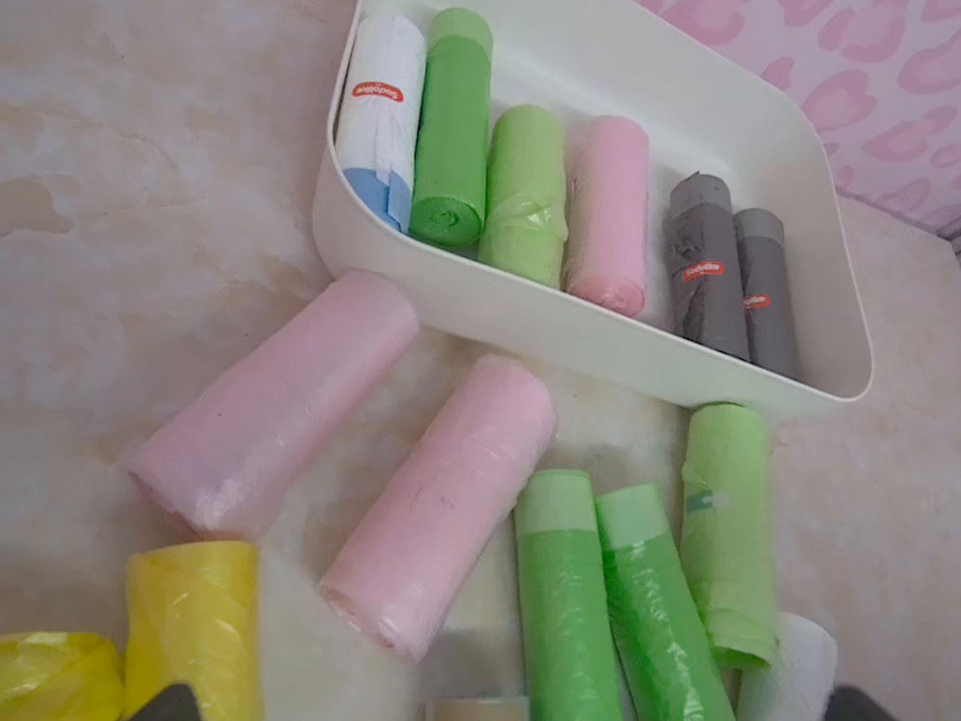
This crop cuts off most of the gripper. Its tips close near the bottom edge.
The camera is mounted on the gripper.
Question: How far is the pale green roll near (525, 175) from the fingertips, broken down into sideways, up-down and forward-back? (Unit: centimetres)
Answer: right 1.0 centimeters, up 1.5 centimeters, forward 31.0 centimeters

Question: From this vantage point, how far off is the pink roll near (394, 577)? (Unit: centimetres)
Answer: about 24.6 centimeters

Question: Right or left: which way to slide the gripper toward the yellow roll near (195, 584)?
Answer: left

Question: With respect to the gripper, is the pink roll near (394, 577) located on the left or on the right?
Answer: left

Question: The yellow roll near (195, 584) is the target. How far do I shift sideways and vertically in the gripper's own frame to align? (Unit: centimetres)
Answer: left 10.7 centimeters, down 7.2 centimeters

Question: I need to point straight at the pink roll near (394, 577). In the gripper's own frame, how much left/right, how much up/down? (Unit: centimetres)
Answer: left 4.5 centimeters, down 9.3 centimeters

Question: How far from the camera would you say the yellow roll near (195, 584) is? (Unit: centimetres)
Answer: about 21.4 centimeters

